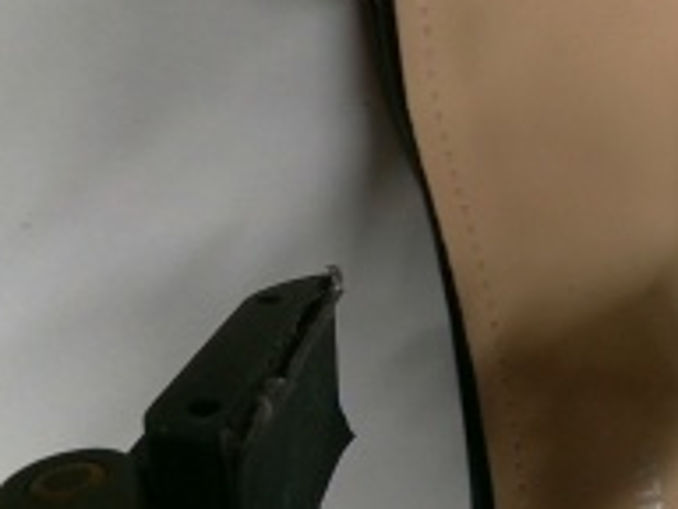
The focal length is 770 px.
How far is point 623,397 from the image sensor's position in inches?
4.21

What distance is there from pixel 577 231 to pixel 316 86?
5.6 cm

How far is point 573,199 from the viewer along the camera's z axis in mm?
114

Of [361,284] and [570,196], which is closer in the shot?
[570,196]

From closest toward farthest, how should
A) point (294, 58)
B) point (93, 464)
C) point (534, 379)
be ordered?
point (93, 464) → point (534, 379) → point (294, 58)

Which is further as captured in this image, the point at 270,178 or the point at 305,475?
the point at 270,178

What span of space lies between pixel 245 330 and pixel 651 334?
0.059 meters

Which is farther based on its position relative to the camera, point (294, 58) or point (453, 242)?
point (294, 58)

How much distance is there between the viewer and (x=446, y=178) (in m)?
0.118

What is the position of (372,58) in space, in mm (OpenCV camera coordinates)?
(7, -35, 139)

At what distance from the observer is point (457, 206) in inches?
4.59

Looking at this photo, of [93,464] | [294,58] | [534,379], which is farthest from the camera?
[294,58]

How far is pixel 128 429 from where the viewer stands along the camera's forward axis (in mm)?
156

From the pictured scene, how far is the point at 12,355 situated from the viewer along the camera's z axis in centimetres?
15.7

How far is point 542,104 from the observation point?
117 mm

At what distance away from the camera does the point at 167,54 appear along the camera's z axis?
0.144 m

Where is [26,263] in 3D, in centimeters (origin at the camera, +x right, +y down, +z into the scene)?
(-5.5, 0.2, 15.3)

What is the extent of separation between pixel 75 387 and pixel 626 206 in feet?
0.353

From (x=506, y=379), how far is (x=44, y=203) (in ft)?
0.298

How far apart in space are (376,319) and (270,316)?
5.6 cm

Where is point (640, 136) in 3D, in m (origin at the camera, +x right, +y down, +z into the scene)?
(0.047, -0.019, 0.113)

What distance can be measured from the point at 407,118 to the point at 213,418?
2.55 inches

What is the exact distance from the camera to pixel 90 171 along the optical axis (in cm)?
14.9
